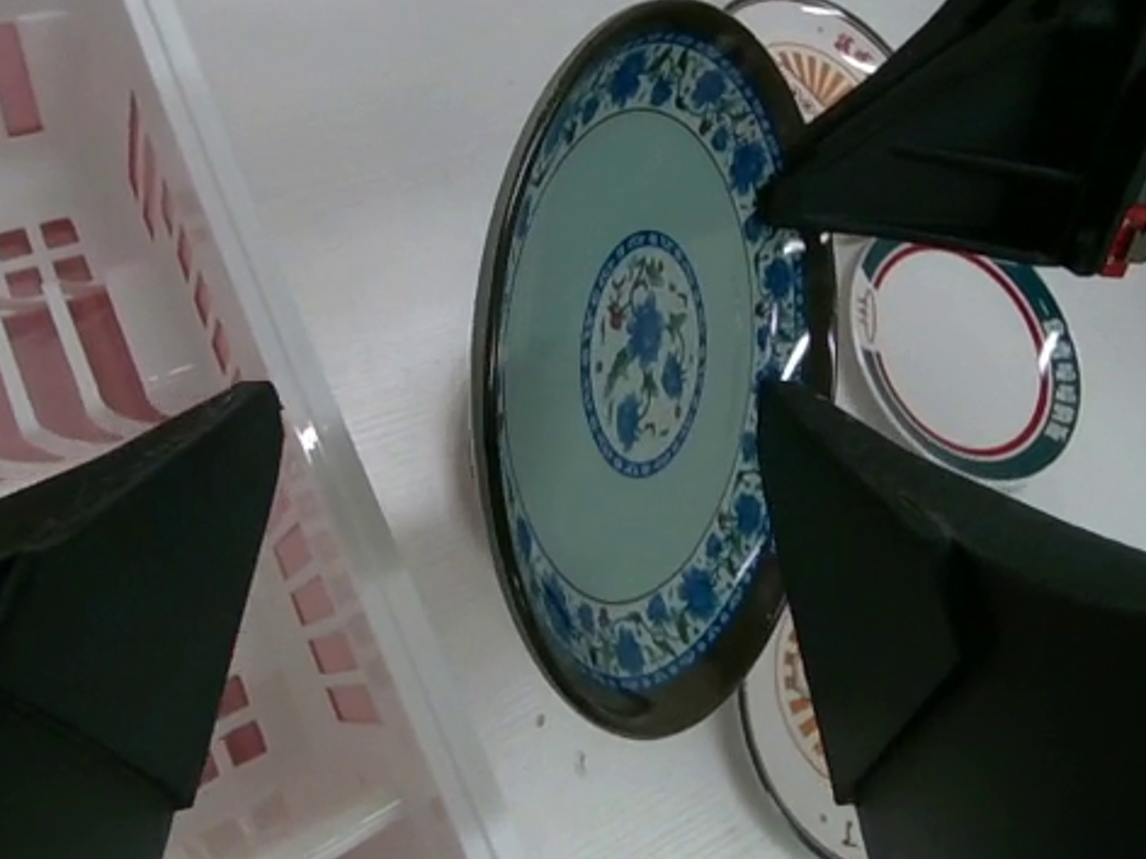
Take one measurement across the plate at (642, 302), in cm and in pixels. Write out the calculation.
Actual size ≈ 14.4 cm
Opposite edges: (640, 736), (664, 1)
Apparent size = √((664 - 640)² + (736 - 1)²) = 735 px
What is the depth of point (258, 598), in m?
0.399
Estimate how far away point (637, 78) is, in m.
0.191
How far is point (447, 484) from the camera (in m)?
0.465
